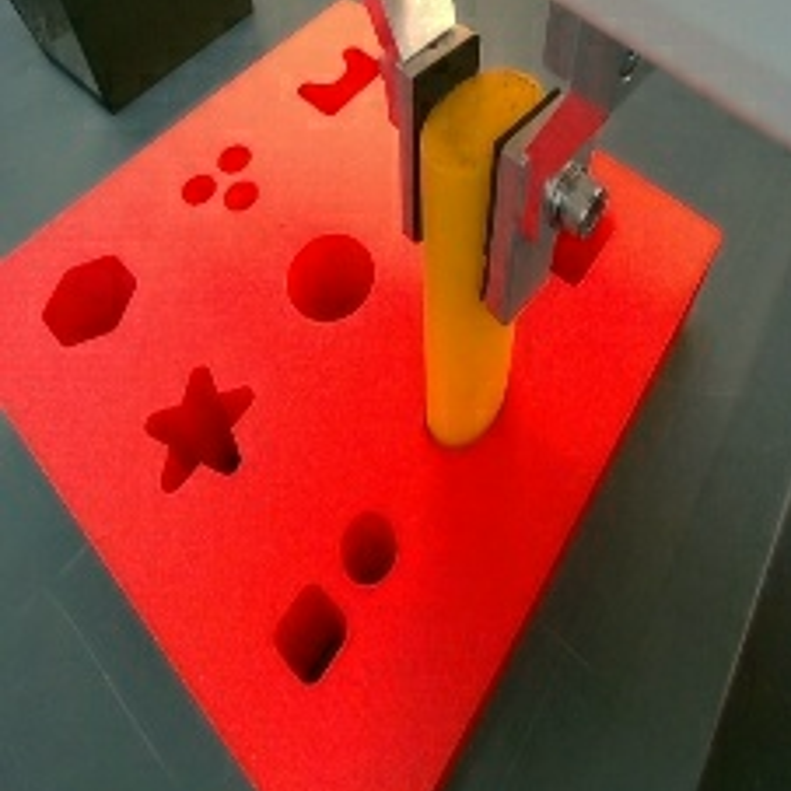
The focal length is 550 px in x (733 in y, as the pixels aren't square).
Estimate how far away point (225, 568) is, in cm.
16.8
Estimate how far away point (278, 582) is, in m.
0.167
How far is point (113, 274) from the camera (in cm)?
23.1
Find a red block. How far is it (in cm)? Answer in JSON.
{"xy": [239, 432], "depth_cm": 18.9}
